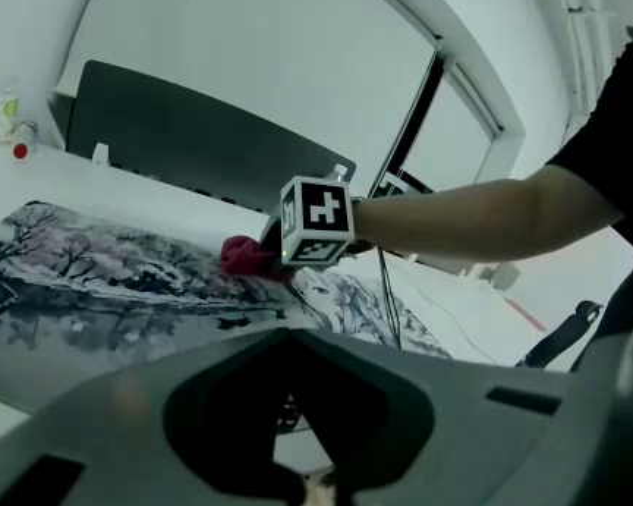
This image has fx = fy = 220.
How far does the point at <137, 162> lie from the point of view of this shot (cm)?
Approx. 42 centimetres
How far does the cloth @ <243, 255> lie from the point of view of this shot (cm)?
Approx. 33 centimetres
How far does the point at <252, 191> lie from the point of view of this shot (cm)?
Approx. 58 centimetres
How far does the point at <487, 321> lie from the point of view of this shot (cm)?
Approx. 75 centimetres
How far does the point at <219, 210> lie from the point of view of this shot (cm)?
Approx. 52 centimetres
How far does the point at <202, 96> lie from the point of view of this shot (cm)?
Approx. 40 centimetres
